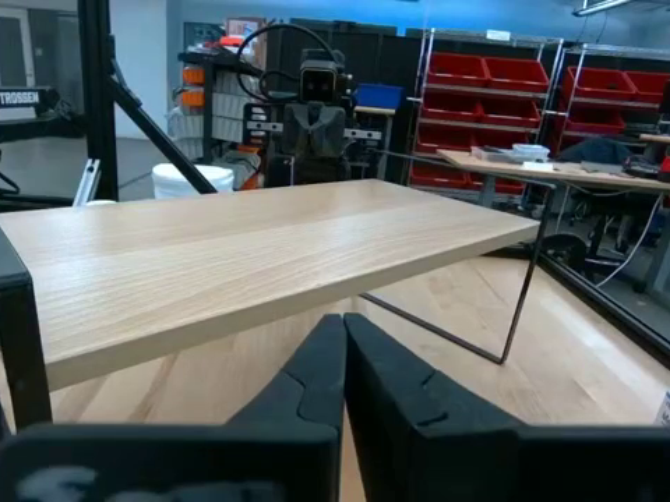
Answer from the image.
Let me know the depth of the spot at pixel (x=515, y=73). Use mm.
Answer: 4353 millimeters
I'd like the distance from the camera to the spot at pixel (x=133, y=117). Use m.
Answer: 0.678 meters
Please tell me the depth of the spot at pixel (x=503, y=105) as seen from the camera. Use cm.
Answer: 442.7 centimeters
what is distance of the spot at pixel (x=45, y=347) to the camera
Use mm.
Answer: 148 millimeters
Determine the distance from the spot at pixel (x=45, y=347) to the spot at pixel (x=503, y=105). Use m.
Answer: 4.814 meters
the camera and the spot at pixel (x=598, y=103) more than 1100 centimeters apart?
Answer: no
